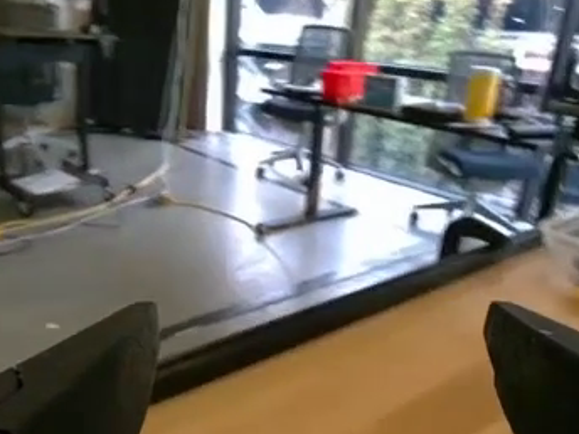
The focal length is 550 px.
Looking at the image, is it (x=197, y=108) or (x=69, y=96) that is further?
(x=197, y=108)

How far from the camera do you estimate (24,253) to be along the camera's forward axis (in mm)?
2535

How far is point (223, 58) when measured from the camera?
5134mm

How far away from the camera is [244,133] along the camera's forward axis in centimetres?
536.2

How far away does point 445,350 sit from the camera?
457 mm

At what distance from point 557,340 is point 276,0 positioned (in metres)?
4.910

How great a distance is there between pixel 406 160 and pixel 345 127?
62.7 centimetres

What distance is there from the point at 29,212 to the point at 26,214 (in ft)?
0.100

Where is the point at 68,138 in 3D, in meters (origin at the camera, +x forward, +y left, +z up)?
(4.086, 1.676, 0.591)

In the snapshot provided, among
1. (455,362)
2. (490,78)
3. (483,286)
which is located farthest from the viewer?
(490,78)

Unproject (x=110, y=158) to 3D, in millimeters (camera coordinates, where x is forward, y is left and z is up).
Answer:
(4245, 1407, 454)

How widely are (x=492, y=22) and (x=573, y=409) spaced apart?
3.798 meters

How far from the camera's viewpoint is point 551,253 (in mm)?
575

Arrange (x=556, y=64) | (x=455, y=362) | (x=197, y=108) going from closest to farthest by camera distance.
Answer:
1. (x=455, y=362)
2. (x=556, y=64)
3. (x=197, y=108)

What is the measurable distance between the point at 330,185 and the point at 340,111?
119.4cm

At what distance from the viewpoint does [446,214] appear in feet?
11.883

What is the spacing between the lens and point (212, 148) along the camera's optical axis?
15.949ft

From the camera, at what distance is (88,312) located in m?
2.087

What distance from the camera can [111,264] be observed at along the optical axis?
2509 mm

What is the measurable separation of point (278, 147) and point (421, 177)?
4.644 ft

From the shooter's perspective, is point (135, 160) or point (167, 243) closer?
point (167, 243)

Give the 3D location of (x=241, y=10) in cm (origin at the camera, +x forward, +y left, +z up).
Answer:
(491.7, 43.4, 184.1)
